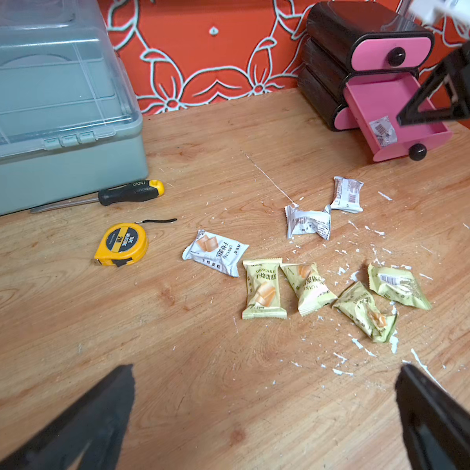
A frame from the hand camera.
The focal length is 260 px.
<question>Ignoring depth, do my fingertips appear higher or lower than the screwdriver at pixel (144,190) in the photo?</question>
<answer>Lower</answer>
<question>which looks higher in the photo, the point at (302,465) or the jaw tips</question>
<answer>The jaw tips</answer>
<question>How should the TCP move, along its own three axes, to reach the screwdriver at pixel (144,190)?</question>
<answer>Left 19 cm, down 5 cm and forward 34 cm</answer>
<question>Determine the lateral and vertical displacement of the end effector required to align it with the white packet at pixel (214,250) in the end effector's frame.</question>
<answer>Left 6 cm and down 11 cm</answer>
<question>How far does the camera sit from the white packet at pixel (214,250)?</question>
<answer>Approximately 37 cm</answer>
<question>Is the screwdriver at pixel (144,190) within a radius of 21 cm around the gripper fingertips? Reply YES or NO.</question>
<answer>NO</answer>
